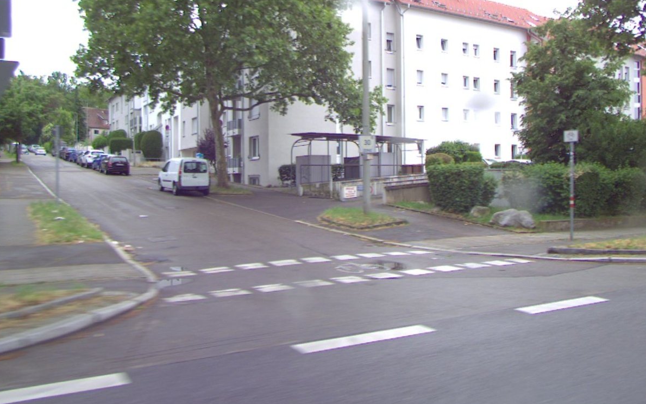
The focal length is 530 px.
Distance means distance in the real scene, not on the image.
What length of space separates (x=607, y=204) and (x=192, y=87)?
2486 cm

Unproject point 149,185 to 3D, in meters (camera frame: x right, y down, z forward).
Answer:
(-9.47, -0.87, 28.95)

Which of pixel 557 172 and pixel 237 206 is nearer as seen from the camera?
pixel 557 172

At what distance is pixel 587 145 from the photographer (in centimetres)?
2252

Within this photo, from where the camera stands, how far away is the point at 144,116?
207ft

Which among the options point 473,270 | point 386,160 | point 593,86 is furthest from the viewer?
point 386,160

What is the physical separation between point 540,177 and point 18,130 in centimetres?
4830

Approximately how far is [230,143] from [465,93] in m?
20.0

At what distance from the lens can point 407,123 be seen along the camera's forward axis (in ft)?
135

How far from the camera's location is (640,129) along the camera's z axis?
20.8 meters

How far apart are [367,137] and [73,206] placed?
10903mm

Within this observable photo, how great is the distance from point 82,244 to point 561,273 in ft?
31.2

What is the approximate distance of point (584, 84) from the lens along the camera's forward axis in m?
25.0

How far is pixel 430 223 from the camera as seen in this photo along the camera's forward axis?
1677 cm

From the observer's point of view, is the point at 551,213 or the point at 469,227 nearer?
the point at 469,227

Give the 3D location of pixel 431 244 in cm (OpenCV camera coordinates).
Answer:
(263, 99, 1311)

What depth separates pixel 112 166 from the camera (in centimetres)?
4019

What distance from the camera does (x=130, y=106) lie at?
220 feet

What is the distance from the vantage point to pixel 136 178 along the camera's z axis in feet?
111

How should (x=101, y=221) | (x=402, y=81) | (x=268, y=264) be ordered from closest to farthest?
1. (x=268, y=264)
2. (x=101, y=221)
3. (x=402, y=81)

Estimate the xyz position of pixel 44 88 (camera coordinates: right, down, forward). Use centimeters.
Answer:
(-2650, -1038, 4984)

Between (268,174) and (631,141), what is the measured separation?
2049cm
